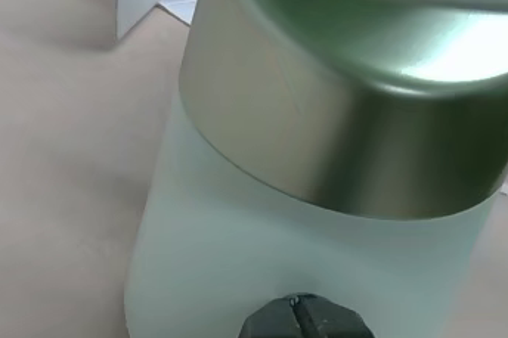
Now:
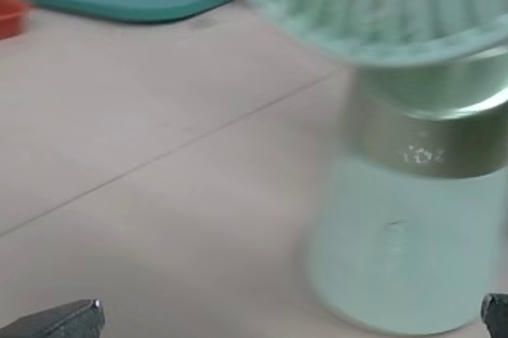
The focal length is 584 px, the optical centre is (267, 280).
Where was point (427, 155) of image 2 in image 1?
moved
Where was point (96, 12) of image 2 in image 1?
out of view
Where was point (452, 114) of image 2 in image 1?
moved
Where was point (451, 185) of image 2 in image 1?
moved
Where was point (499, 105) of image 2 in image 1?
moved
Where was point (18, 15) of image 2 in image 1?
out of view
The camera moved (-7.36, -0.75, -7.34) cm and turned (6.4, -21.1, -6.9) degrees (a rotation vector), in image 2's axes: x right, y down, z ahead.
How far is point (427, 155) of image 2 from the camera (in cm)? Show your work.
Match in image 1: it moved, so can't triangulate
Estimated depth ≈ 18.9 cm
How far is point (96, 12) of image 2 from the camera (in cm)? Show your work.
Match in image 1: out of view, so can't triangulate
Estimated depth ≈ 48.6 cm
